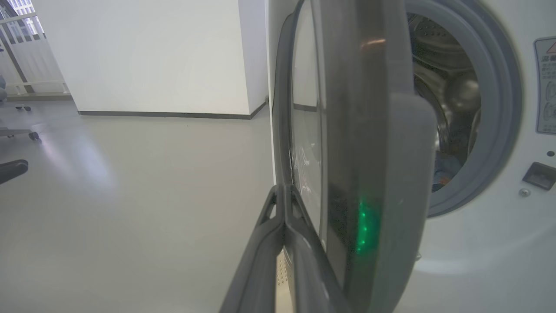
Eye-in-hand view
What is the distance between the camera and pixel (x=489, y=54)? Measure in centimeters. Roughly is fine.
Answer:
~20 cm
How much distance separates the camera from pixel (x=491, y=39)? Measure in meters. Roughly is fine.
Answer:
~0.19 m
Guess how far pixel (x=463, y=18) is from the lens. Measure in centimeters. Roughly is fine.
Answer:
~20 cm
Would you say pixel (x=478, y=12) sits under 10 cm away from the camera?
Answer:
nope
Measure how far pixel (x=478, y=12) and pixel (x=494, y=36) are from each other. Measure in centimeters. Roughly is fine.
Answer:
~3 cm
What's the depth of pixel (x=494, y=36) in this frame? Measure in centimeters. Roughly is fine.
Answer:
~19 cm
